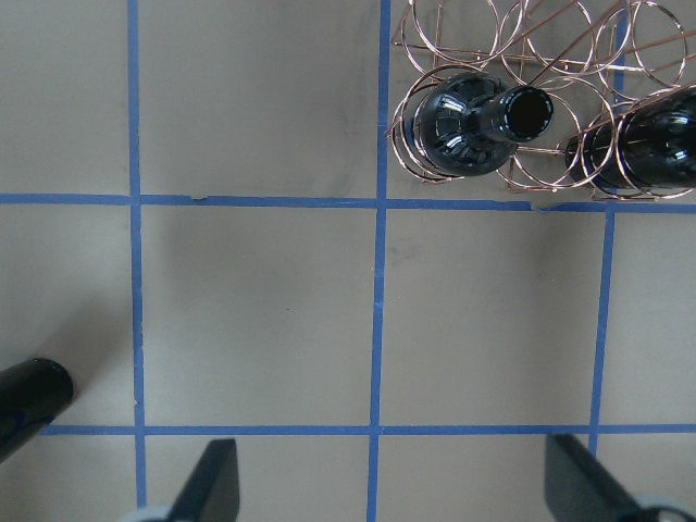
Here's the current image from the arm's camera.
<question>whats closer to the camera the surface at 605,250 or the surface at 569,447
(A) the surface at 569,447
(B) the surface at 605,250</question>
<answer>A</answer>
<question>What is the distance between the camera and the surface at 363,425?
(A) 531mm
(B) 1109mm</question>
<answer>A</answer>
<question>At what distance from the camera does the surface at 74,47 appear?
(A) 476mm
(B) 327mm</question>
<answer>A</answer>
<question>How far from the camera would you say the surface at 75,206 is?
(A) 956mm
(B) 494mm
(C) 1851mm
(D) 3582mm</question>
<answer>B</answer>
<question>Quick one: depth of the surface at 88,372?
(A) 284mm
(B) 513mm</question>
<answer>B</answer>
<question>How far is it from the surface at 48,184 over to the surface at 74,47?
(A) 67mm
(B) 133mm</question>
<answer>B</answer>
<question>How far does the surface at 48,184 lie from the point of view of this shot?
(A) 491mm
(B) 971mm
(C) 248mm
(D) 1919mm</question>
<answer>A</answer>
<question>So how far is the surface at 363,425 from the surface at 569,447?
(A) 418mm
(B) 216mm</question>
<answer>A</answer>
